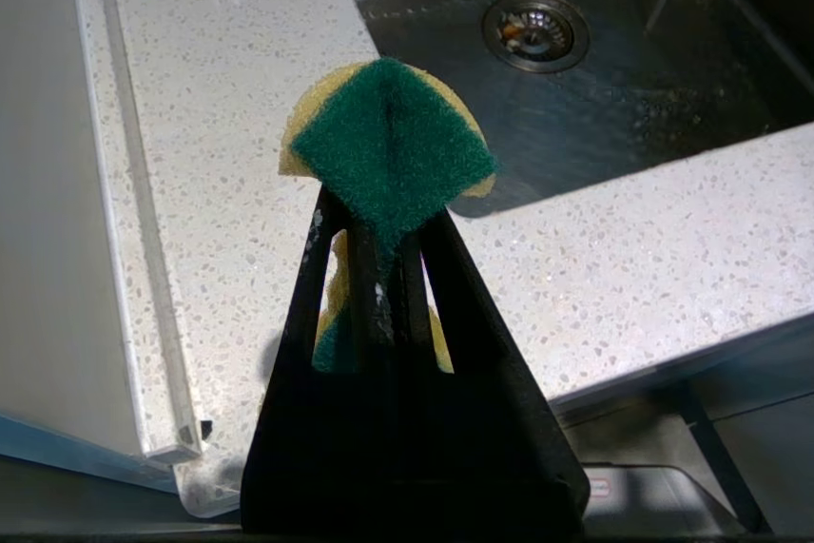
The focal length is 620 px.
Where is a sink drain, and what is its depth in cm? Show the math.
Location: (535, 30)
Edge pixels: (483, 32), (588, 32)
Apparent size = 588 - 483 = 105 px
Actual size: about 11.8 cm
Depth = focal length * actual size / apparent size = 620 * 11.8 / 105 = 69.7 cm
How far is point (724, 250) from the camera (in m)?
0.327
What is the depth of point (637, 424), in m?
1.056
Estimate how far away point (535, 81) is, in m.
0.665
